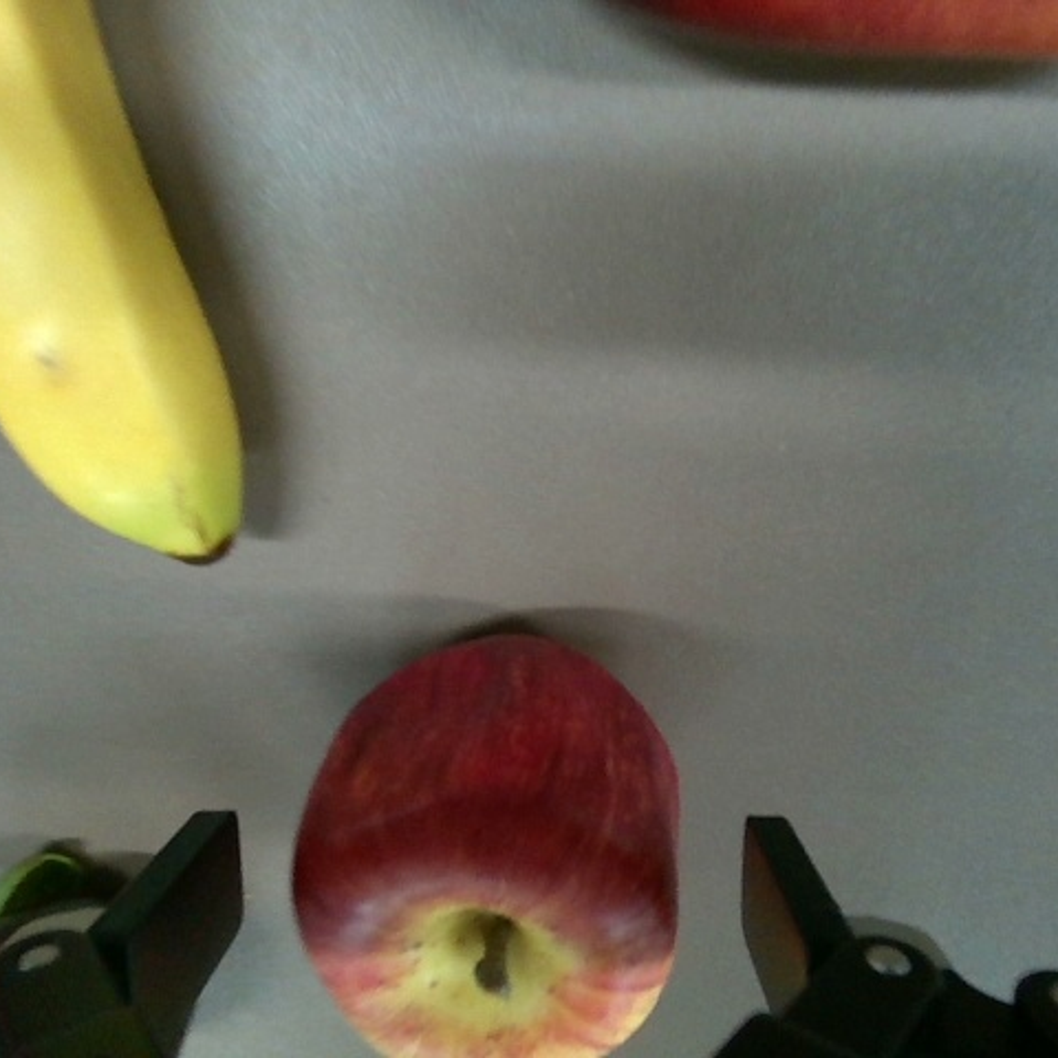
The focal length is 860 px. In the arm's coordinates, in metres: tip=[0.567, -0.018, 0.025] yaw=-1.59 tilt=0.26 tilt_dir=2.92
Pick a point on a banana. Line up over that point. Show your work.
Banana: pixel (40, 263)
Spot straight below the gripper: (491, 861)
Gap right in the picture ~ -0.061 m
Gap up in the picture ~ 0.112 m
Picture right, in the arm's axes = (cos(yaw), sin(yaw)) = (cos(-1.59), sin(-1.59)) = (-0.019, -1.000)
Picture up, in the arm's axes = (-sin(yaw), cos(yaw)) = (1.000, -0.019)
Move = gap right * picture right + gap up * picture up = -0.061 * (-0.019, -1.000) + 0.112 * (1.000, -0.019) = (0.113, 0.059) m
Target = tip + move = (0.567, -0.018) + (0.113, 0.059) = (0.680, 0.041) m
Length of the move = sqrt(0.113**2 + 0.059**2) = 0.127 m
Lined up to begin with (within 0.02 m)? 0.127 >= 0.02, so no
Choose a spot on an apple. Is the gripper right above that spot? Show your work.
Apple: pixel (490, 849)
Spot straight below the gripper: (491, 861)
Gap right in the picture ~ 0.003 m
Gap up in the picture ~ 0.028 m
Picture right, in the arm's axes = (cos(yaw), sin(yaw)) = (cos(-1.59), sin(-1.59)) = (-0.019, -1.000)
Picture up, in the arm's axes = (-sin(yaw), cos(yaw)) = (1.000, -0.019)
Move = gap right * picture right + gap up * picture up = 0.003 * (-0.019, -1.000) + 0.028 * (1.000, -0.019) = (0.028, -0.004) m
Target = tip + move = (0.567, -0.018) + (0.028, -0.004) = (0.595, -0.022) m
Length of the move = sqrt(0.028**2 + (-0.004)**2) = 0.028 m
Lined up (within 0.02 m)? 0.028 >= 0.02, so no
